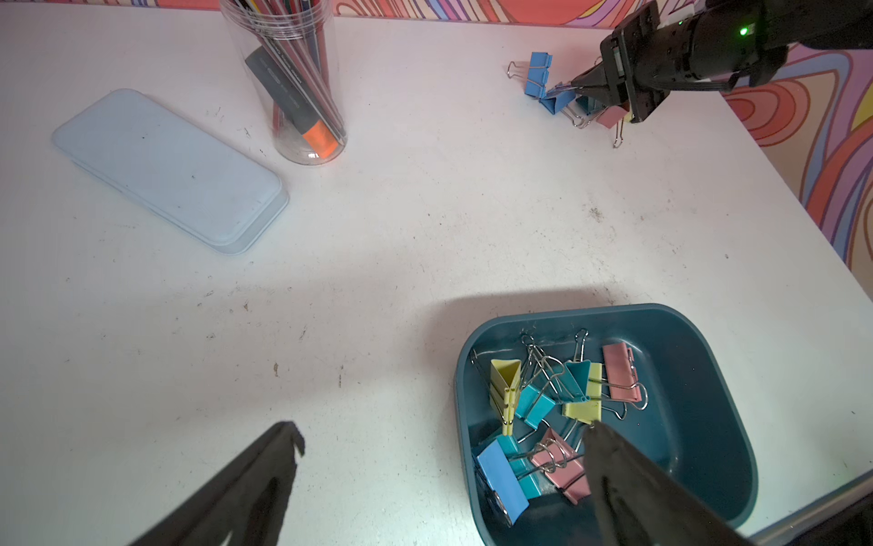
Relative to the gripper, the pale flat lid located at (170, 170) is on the left.
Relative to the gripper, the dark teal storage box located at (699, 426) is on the right.
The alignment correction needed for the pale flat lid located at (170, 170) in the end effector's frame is 10.1 inches left and 1.4 inches up.
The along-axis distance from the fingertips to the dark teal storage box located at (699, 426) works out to 5.2 inches.
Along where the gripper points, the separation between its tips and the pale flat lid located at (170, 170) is 9.3 inches.
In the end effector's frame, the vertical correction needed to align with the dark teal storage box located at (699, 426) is 6.5 inches down.
